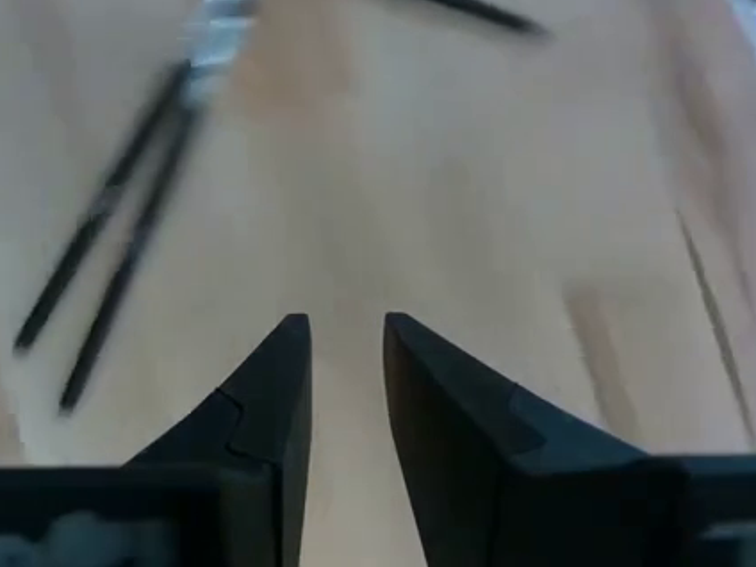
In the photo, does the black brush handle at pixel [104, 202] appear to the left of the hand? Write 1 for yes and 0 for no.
1

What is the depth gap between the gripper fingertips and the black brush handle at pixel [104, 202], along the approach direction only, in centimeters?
8 centimeters

